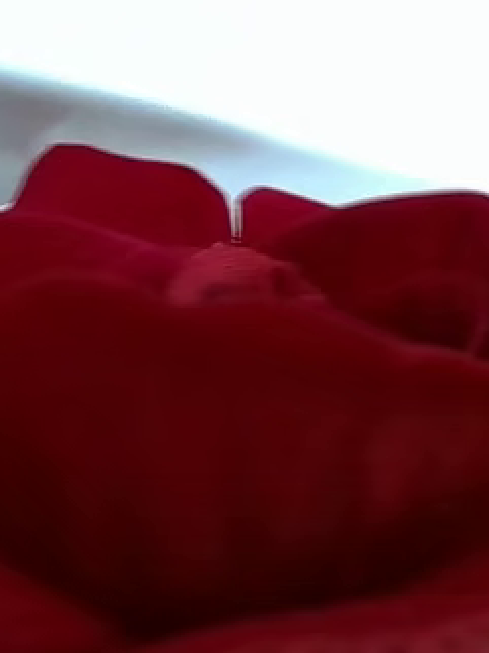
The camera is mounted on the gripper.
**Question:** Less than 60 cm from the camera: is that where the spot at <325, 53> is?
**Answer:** yep

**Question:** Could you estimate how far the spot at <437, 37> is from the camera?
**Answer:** It's roughly 29.0 cm from the lens.

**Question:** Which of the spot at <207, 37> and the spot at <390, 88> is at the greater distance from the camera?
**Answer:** The spot at <390, 88> is farther.

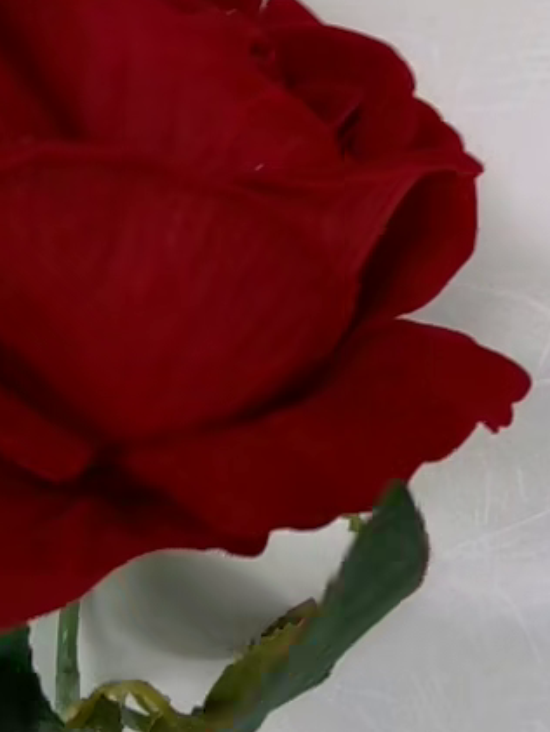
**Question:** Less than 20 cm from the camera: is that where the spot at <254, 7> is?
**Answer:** yep

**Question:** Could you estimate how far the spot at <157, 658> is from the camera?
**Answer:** It's roughly 16.4 cm from the lens.

